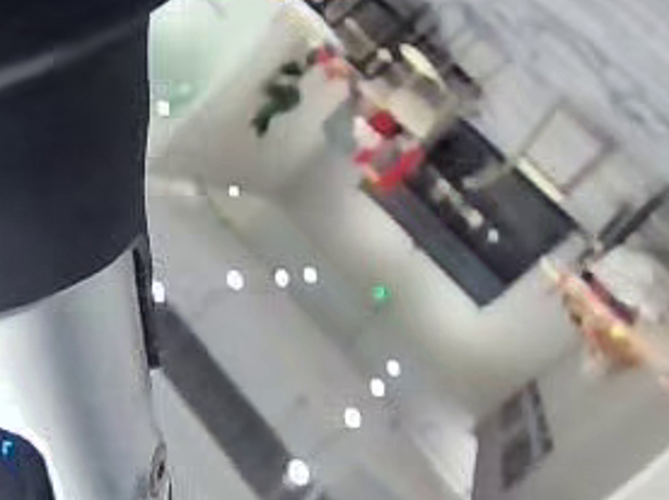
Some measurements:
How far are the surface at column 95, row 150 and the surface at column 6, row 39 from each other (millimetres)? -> About 17 mm, straight-line.
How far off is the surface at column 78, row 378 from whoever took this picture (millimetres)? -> Approximately 89 mm.
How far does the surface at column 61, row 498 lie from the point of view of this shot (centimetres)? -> Looks like 9.9 cm.
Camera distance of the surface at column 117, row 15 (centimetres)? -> That's 6.1 cm.
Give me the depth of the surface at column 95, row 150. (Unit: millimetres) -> Roughly 70 mm.
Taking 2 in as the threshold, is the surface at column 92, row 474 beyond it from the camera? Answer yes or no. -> yes
